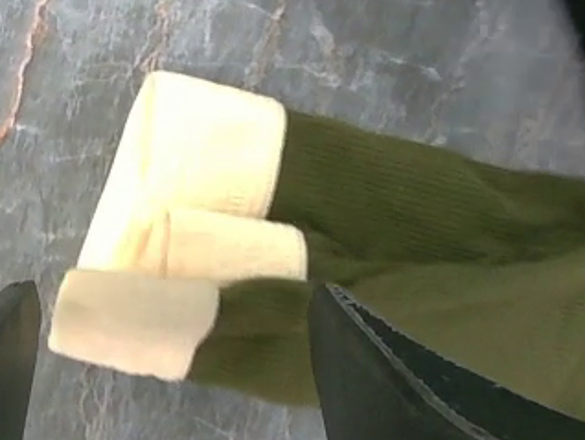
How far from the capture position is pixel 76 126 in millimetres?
189

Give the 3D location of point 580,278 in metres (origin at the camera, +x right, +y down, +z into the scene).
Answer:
(0.083, 0.017, 0.225)

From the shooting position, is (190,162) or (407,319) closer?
(190,162)

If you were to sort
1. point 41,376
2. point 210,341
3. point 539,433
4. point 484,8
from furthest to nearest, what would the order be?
point 484,8 > point 41,376 > point 210,341 > point 539,433

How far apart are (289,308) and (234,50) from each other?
72mm

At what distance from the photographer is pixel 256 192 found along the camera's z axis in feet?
0.64

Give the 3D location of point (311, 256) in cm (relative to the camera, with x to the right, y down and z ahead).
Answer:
(0.5, 1.0, 19.7)

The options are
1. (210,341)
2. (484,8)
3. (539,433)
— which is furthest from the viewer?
(484,8)

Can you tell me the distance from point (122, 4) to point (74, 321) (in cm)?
8.4

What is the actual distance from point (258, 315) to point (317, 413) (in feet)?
0.20

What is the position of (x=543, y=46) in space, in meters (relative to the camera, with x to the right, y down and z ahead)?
(0.075, -0.053, 0.230)

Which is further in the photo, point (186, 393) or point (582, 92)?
point (582, 92)

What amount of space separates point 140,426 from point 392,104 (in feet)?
0.40

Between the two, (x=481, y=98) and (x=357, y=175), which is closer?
(x=357, y=175)

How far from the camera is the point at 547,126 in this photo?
0.777 ft

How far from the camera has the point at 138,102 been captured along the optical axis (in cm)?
18.4

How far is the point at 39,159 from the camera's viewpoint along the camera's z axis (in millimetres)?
188

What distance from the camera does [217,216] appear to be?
0.19m

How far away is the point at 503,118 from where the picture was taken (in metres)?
0.23

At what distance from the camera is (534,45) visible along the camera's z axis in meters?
0.23

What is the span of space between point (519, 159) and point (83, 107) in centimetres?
13.5

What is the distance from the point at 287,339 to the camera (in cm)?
19.2

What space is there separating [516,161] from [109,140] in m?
0.13
